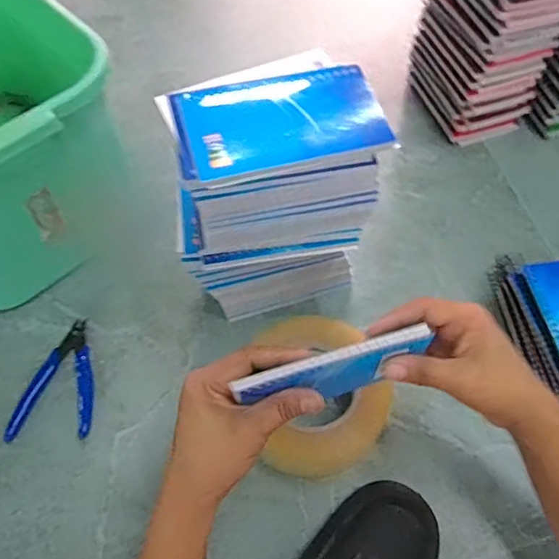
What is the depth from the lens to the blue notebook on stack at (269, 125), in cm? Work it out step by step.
Edges: (177, 142), (381, 107)
Actual size across the view: about 13.9 cm
Apparent size = sqrt((381 - 177)^2 + (142 - 107)^2) = 207 px
Focal length: about 540 px
Distance from the camera = focal length * actual size / apparent size = 540 * 13.9 / 207 = 36.3 cm
